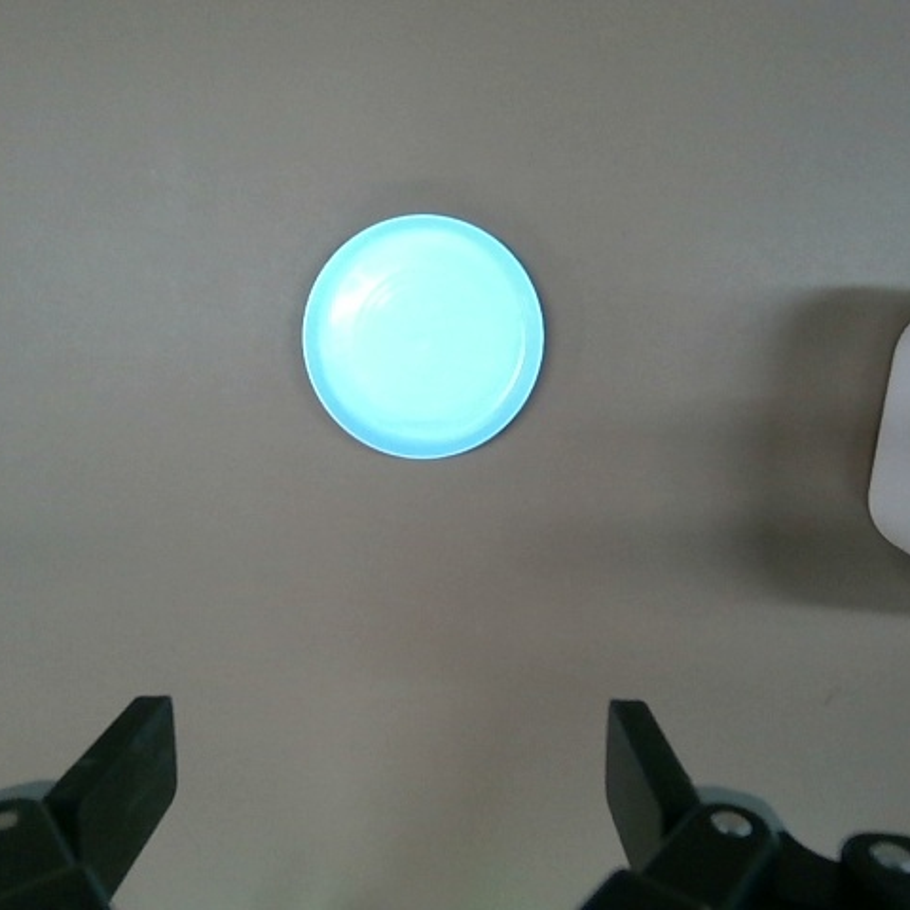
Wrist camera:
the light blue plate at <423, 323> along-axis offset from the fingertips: 42.4 centimeters
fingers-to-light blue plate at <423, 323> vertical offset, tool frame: up: 13.5 centimeters
